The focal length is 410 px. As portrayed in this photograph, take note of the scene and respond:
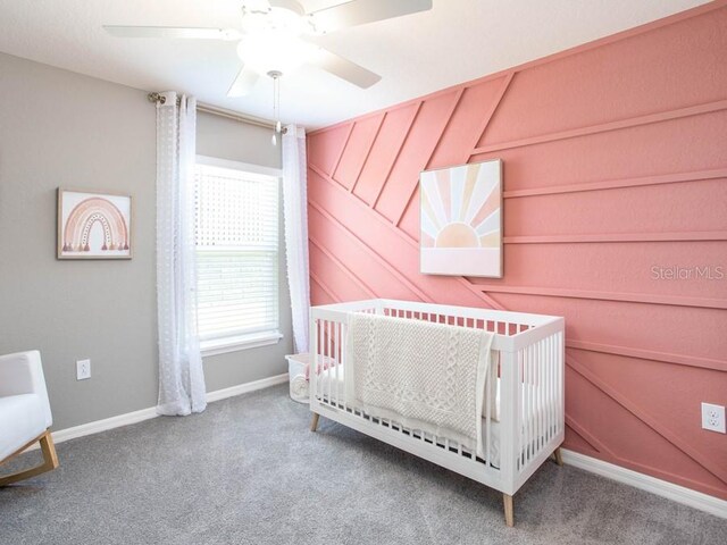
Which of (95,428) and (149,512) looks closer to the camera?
(149,512)

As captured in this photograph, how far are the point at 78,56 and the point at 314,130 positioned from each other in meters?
1.72

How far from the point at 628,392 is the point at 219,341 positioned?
8.66ft

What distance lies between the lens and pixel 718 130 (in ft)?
5.70

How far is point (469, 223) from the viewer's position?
8.13ft

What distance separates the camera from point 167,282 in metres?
2.74

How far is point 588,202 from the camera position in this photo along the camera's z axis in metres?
2.08

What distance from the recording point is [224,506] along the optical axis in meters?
1.77

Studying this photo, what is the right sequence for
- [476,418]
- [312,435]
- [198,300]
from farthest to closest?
[198,300]
[312,435]
[476,418]

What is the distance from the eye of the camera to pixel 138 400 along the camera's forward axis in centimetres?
270

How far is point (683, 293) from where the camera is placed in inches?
71.7

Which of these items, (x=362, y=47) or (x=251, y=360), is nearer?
(x=362, y=47)

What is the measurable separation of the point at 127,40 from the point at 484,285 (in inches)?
90.7

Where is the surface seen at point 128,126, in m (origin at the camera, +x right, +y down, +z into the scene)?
(-1.50, -0.93, 2.63)

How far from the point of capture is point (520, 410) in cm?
169

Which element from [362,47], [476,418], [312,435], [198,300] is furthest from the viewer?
[198,300]

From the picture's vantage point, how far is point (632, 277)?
1.96 meters

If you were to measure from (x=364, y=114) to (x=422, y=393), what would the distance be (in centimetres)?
214

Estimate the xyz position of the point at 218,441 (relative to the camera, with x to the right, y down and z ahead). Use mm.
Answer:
(-842, 980, 2391)

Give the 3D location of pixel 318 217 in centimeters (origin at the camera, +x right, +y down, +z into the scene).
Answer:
(-39, -48, 355)

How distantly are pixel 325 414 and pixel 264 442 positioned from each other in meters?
0.38

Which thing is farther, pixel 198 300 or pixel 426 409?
pixel 198 300

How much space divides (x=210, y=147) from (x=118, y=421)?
77.2 inches
